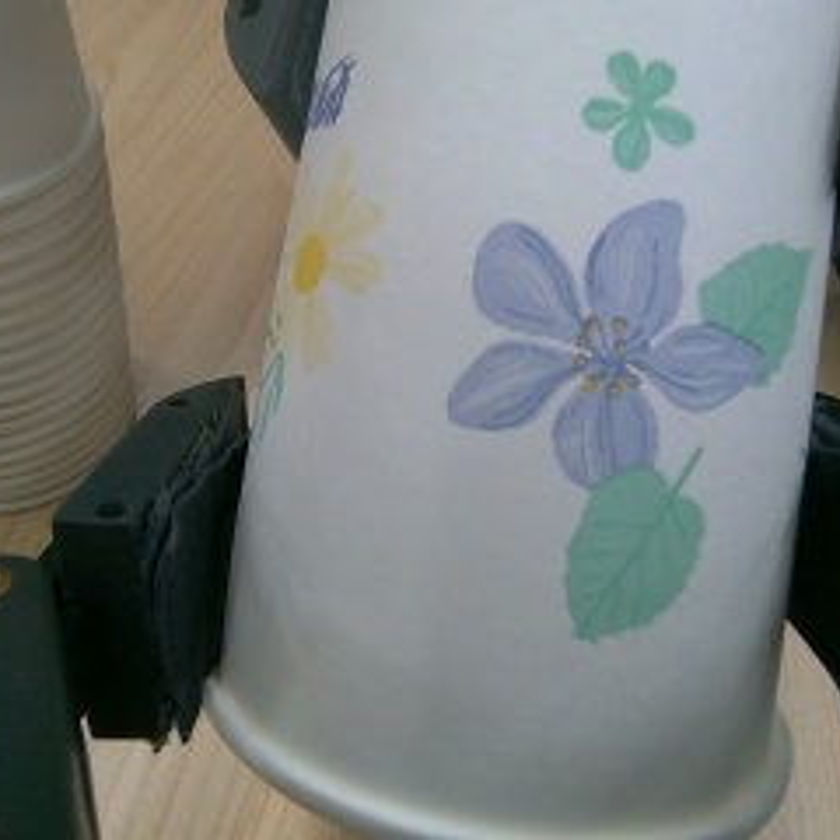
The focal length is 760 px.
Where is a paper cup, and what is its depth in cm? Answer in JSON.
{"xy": [495, 677], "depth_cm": 6.8}
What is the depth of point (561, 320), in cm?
6.6
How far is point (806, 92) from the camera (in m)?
0.069
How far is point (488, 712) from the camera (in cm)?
6.9
